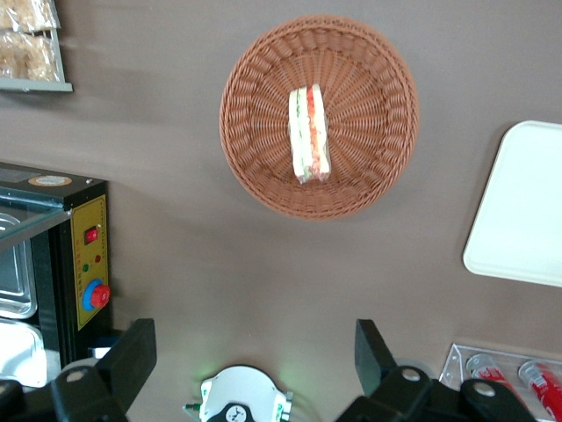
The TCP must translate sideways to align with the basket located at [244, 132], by 1.9 inches left.
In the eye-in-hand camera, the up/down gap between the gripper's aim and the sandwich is 4.5 inches up.
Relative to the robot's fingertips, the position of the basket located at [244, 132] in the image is higher.
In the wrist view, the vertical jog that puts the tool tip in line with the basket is 4.7 inches up.
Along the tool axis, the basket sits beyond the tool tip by 16.1 inches.
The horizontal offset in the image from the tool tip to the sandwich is 2.0 inches right.
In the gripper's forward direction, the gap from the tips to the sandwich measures 13.4 inches.
